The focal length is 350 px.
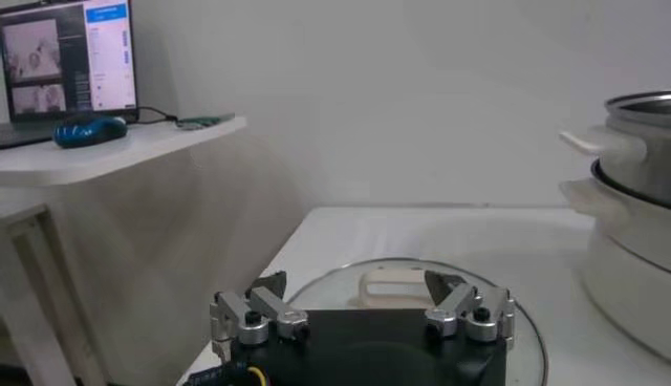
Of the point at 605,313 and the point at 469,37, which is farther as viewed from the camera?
the point at 469,37

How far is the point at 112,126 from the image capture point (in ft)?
1.513

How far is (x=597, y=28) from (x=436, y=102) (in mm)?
266

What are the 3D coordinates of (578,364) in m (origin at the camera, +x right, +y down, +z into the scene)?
(0.225, 0.157, 0.320)

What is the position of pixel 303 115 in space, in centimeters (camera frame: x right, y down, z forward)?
(-7.3, -16.6, 71.1)

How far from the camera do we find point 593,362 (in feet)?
1.050

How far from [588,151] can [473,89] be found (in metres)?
0.341

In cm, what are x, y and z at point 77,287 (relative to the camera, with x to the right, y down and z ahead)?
(-81.3, 28.4, 105.8)

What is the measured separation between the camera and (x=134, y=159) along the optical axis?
38.1 cm

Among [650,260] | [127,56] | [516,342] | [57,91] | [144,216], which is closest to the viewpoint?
[650,260]

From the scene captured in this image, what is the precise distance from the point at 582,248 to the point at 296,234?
459 mm

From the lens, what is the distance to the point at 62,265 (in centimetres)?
104.1

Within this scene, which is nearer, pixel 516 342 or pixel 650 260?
pixel 650 260

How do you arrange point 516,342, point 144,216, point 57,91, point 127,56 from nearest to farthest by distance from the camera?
1. point 516,342
2. point 127,56
3. point 57,91
4. point 144,216

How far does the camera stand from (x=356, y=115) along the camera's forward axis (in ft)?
2.249

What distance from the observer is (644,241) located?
30.7cm

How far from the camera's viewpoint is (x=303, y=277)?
50.0 cm

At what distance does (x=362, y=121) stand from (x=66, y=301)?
3.527ft

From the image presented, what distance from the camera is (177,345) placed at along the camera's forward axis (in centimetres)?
104.0

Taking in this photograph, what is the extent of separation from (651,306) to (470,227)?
30.5 cm

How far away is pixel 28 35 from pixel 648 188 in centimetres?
111.0

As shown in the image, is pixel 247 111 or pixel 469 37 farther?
pixel 247 111

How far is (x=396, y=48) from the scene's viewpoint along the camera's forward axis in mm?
626
